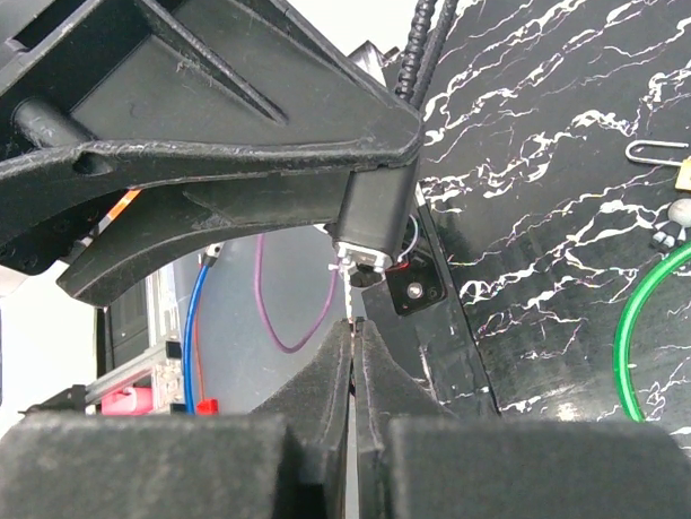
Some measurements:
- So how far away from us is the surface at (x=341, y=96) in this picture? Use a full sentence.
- The distance from the camera to the surface at (x=341, y=96) is 12.6 centimeters.
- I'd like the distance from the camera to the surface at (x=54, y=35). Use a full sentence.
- The depth of the surface at (x=54, y=35) is 11.3 centimeters.
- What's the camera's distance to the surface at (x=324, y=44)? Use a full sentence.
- Measured from the camera, the surface at (x=324, y=44) is 12.6 centimeters away.
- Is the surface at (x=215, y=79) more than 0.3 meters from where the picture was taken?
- No
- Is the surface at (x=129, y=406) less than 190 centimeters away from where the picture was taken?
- Yes
